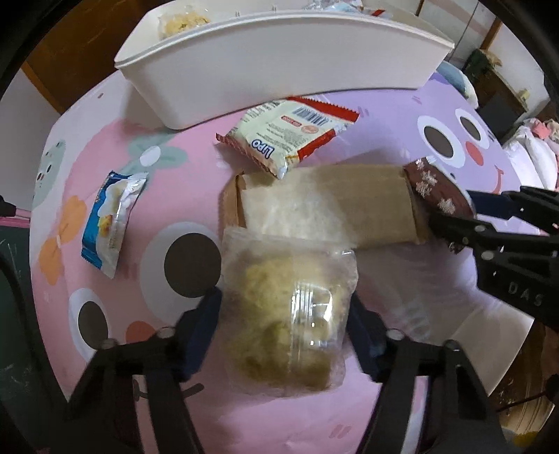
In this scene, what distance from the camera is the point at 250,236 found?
0.11m

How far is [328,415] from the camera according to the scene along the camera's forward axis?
102 mm

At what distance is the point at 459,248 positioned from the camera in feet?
0.36

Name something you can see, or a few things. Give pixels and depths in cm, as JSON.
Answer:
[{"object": "red-and-cream Lipo packet", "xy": [287, 133], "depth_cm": 12.3}, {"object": "blue packet", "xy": [112, 217], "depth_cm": 11.6}, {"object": "tan flat packet", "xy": [328, 206], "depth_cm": 12.1}, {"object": "white bin", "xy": [280, 63], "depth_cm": 11.8}]

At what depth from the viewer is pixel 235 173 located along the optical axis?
143 millimetres

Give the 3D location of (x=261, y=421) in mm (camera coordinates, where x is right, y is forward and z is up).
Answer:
(-11, 102, -121)

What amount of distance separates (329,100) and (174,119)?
13.5cm

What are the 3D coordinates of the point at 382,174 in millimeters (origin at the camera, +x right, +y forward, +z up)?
(69, 127, 41)

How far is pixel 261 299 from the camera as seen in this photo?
88 mm

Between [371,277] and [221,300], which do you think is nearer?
[221,300]

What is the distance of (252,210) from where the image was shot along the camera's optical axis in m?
0.12

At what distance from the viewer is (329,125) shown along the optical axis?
124 millimetres

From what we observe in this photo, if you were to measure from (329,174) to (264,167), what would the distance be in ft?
0.13

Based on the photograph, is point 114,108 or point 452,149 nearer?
point 452,149

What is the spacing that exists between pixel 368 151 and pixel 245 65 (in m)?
0.11

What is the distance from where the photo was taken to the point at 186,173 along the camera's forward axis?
14.4 centimetres

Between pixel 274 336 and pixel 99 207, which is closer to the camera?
pixel 274 336

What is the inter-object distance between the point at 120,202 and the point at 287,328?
0.13m
